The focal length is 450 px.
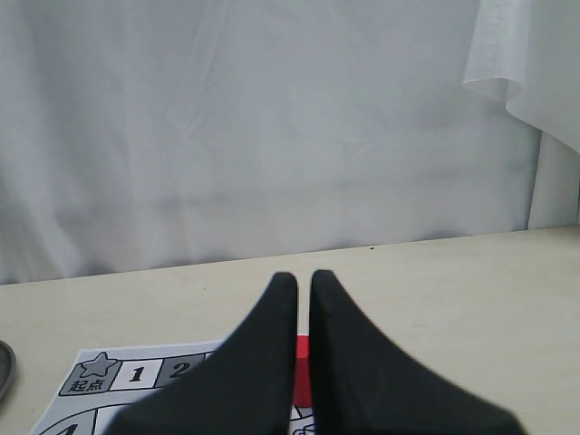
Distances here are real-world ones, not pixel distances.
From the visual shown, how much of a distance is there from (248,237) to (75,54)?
361 millimetres

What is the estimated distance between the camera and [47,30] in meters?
0.58

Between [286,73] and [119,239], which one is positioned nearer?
[286,73]

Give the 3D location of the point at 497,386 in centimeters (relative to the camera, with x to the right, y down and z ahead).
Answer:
(19.7, 17.7, 42.7)

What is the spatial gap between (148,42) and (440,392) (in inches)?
24.57

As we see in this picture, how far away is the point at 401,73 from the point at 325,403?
62.3 centimetres

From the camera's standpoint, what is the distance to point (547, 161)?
70.8 centimetres

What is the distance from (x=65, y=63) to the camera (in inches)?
23.73

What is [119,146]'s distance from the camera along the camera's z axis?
0.66 metres

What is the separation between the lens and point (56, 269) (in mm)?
721

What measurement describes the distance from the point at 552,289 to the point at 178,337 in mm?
478

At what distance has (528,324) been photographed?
0.51 m

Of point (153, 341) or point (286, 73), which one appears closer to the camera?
point (153, 341)

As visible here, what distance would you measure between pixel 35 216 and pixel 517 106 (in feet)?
2.39

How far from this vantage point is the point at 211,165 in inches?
26.80

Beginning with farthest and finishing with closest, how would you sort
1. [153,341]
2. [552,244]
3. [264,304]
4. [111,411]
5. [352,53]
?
[552,244], [352,53], [153,341], [111,411], [264,304]

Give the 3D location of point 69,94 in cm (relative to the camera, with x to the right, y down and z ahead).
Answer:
(-30.2, -14.4, 62.1)

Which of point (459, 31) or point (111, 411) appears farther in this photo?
point (459, 31)

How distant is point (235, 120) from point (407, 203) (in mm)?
307

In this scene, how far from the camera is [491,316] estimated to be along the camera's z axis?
1.754 ft

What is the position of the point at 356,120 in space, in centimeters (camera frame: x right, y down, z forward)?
(10.2, -11.8, 66.9)

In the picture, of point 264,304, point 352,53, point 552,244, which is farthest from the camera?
point 552,244

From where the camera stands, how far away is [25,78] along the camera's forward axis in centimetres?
60.5
